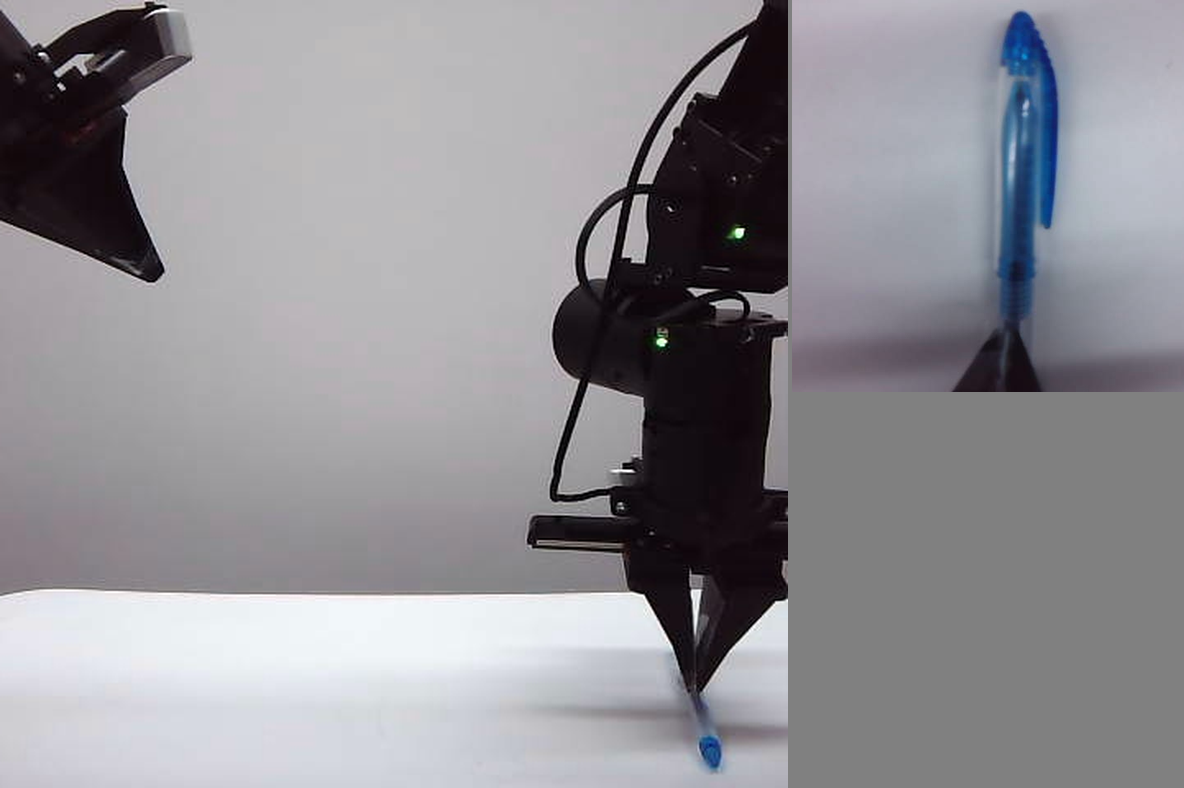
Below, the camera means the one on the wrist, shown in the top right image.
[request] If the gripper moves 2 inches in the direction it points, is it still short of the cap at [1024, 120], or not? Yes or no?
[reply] no
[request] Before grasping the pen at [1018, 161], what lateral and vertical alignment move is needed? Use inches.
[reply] right: 0.1, then up: 1.4
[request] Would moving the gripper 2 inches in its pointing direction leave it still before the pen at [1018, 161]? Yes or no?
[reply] no
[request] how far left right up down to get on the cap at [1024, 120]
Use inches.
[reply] right: 0.1, then up: 1.8
